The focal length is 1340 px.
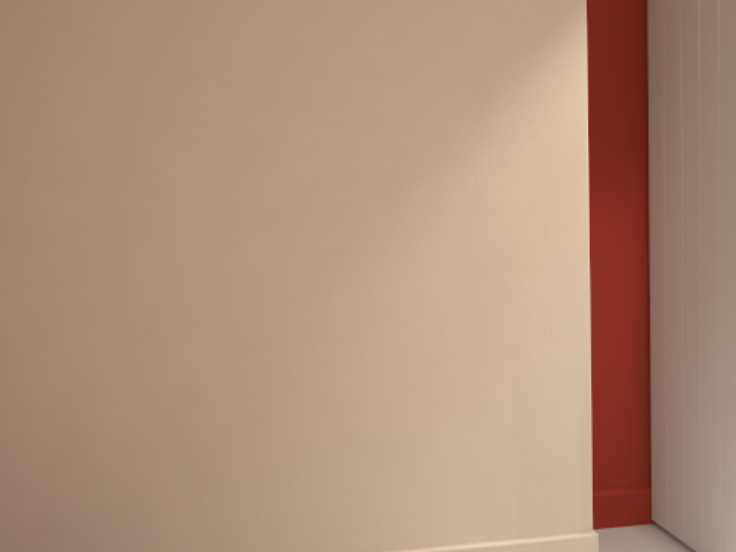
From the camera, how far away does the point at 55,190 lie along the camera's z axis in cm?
437

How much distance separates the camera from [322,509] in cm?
474

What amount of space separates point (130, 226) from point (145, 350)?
1.39 ft

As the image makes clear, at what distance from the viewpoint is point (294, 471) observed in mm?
4698

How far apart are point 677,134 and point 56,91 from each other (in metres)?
2.29

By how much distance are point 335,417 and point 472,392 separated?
503 mm

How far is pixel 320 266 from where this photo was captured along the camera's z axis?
4.62m

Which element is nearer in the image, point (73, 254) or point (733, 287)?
point (73, 254)

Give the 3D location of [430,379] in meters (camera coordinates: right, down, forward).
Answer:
(0.22, 0.36, 4.77)

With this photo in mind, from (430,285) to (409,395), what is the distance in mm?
396

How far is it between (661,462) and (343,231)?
1.69m

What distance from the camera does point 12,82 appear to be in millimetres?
4289

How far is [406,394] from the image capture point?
15.6 ft

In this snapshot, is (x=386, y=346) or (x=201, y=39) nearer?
(x=201, y=39)

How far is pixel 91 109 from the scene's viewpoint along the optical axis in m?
4.36

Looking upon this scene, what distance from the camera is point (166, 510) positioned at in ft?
15.1

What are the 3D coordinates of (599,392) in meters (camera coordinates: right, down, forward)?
(0.91, 0.46, 5.40)

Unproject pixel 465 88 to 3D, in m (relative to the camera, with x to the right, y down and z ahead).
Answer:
(0.34, -0.65, 4.65)

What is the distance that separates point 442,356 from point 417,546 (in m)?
0.69

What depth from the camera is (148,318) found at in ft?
14.8

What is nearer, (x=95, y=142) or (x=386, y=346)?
(x=95, y=142)
